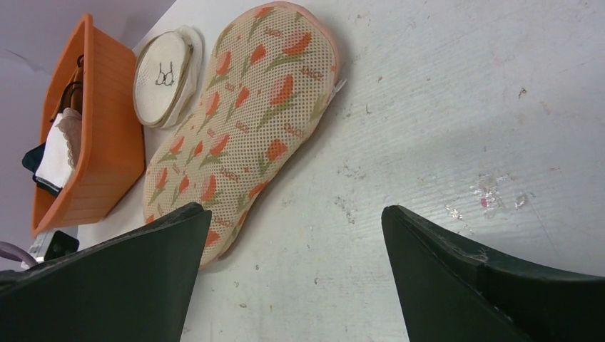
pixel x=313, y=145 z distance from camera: 30.2 centimetres.
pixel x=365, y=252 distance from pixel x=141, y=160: 44.4 centimetres.
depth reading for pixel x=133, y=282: 8.4 centimetres.
